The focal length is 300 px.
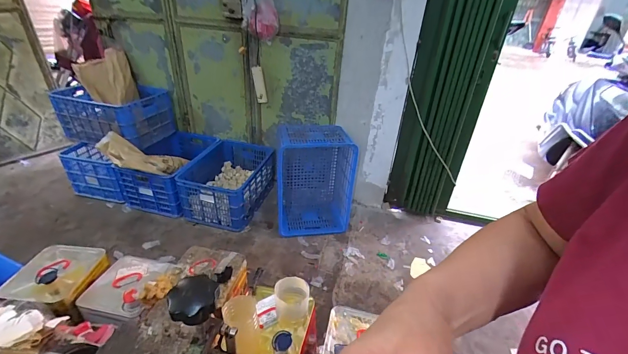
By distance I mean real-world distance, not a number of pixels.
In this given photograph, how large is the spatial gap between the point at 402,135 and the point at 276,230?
0.96 m

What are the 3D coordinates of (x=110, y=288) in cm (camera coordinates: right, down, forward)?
(-71.1, 38.9, 103.2)

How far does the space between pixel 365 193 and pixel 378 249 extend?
415 millimetres

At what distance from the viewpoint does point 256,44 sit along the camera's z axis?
1.57m

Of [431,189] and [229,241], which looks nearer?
[229,241]

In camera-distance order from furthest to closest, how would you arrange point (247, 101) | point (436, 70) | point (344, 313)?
point (247, 101) > point (436, 70) > point (344, 313)

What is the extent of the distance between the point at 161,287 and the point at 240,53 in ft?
4.13

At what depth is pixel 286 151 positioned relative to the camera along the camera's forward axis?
168.0cm

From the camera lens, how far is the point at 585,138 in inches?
83.28

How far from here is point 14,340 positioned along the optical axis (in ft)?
1.59

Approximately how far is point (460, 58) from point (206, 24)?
1.38 m

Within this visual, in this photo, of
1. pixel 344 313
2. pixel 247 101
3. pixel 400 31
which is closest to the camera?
pixel 344 313

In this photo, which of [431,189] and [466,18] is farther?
[431,189]

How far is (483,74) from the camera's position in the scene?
153.6 centimetres

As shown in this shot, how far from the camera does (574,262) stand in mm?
197

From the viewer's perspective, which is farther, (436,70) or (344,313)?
(436,70)

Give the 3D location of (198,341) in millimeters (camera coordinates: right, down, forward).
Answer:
(-110, 157, 283)

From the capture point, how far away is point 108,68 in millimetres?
1876

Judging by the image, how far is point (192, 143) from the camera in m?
2.20

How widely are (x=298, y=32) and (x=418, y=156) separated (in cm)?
100.3

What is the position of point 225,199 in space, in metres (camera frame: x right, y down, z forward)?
(-0.495, 0.123, 1.653)

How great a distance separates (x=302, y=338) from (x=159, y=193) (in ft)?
4.22

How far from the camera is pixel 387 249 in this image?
67.35 inches
